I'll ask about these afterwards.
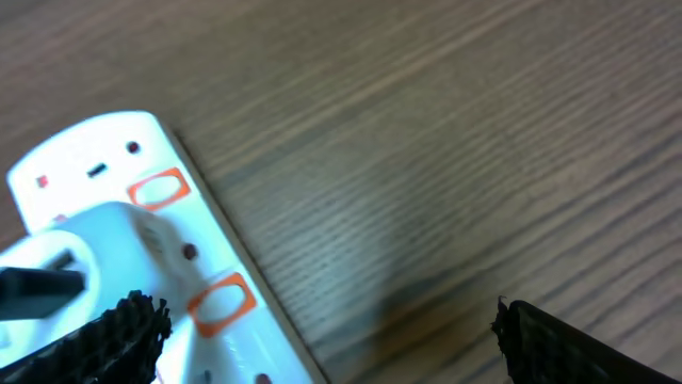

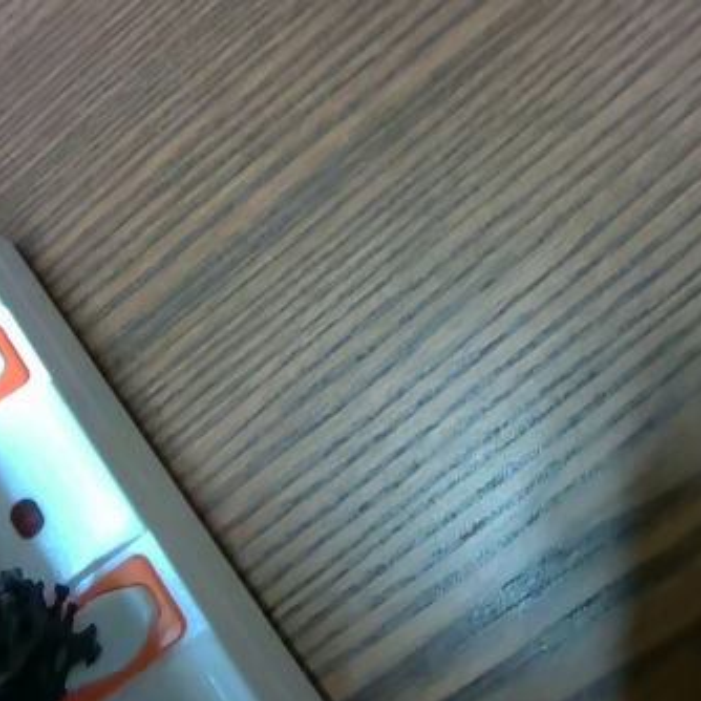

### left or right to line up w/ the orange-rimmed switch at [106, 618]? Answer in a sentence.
With the gripper as reference, the orange-rimmed switch at [106, 618] sits to the left.

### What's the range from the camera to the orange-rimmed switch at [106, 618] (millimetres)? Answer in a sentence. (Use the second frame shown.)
Looking through the camera, the orange-rimmed switch at [106, 618] is about 107 mm away.

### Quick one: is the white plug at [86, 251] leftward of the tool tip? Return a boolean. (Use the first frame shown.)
true

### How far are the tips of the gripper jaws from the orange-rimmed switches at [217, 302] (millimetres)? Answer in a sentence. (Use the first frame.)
The orange-rimmed switches at [217, 302] sits 55 mm from the gripper's fingertips.

